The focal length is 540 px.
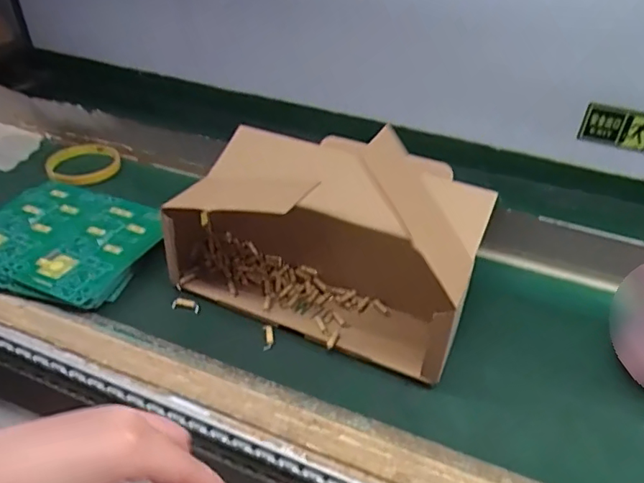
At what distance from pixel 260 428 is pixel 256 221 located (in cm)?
20.2

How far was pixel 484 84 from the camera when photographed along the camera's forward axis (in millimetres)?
1596

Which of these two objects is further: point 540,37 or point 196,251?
point 540,37

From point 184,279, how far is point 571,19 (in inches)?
57.38

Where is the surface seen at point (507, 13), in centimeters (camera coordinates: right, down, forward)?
(48.1, -59.3, 139.2)

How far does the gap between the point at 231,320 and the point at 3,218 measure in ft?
0.914

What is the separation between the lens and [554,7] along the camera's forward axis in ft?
4.774

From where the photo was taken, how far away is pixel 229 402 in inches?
16.45

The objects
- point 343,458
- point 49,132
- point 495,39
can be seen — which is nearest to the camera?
point 343,458

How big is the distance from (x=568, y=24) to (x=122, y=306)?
1.504 metres

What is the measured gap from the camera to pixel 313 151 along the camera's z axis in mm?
531

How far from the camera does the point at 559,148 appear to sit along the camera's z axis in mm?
1824

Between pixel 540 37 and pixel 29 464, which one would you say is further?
pixel 540 37

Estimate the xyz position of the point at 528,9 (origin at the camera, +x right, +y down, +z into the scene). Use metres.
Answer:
(0.548, -0.614, 1.418)

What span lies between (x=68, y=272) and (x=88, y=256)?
2.6 centimetres

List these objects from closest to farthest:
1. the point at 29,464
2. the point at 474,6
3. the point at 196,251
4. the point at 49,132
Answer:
the point at 29,464, the point at 196,251, the point at 49,132, the point at 474,6

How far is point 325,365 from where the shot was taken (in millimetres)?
458

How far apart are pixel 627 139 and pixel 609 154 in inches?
2.87

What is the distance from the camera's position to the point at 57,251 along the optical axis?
1.712ft

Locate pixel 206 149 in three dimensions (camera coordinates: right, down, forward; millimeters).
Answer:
(-143, -113, 672)

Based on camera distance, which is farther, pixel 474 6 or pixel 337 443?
pixel 474 6

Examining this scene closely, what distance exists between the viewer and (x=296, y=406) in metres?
0.412

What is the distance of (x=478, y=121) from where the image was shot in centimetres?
173.8
